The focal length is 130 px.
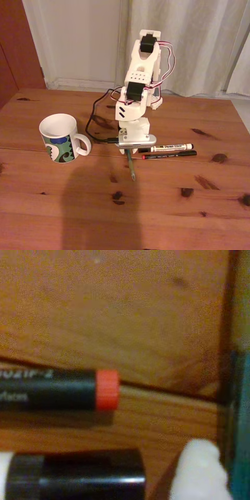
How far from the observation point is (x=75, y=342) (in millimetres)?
77

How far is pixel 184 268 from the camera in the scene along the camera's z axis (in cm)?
8.4

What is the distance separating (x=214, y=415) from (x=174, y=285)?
3.48 inches

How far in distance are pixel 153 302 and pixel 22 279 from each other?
0.081m

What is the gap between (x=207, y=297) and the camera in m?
0.087

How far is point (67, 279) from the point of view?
2.93 inches

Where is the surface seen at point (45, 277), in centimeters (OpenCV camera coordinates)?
(-4.8, -5.9, 7.3)

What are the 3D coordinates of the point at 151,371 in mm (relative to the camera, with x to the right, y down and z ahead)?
(17, -2, 85)

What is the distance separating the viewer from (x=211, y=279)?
0.285 ft

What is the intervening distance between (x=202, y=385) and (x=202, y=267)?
0.076 m

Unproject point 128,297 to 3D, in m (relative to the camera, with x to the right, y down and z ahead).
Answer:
(0.002, -0.048, 0.080)

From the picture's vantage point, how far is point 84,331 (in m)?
0.077

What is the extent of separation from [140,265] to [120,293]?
0.022 metres

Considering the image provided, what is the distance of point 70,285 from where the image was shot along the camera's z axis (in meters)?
0.075

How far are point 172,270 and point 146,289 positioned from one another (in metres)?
0.021

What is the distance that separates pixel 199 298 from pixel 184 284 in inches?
0.53

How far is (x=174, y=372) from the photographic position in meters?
0.087

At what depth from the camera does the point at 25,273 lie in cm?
7.1
